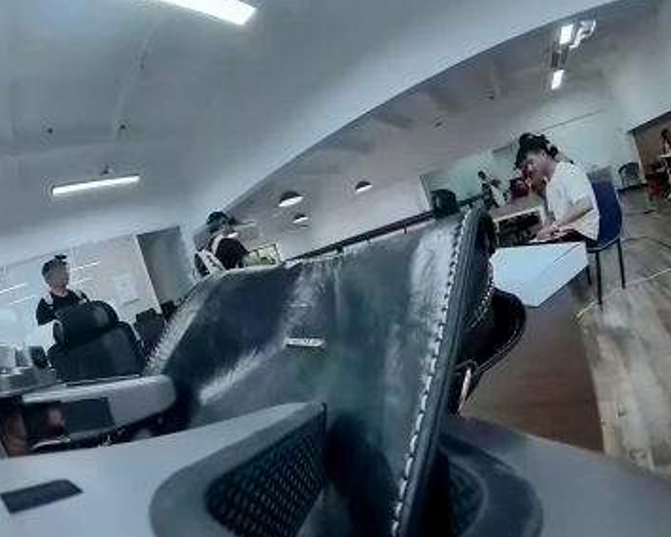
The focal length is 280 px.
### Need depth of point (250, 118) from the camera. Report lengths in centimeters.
Close to 355.1 cm.

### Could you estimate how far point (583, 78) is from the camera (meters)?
Close to 3.692 m.

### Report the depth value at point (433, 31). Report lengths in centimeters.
200.0 cm.

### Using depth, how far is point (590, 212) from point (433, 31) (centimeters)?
202.3 cm

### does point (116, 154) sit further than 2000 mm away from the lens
yes

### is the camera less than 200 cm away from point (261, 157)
no

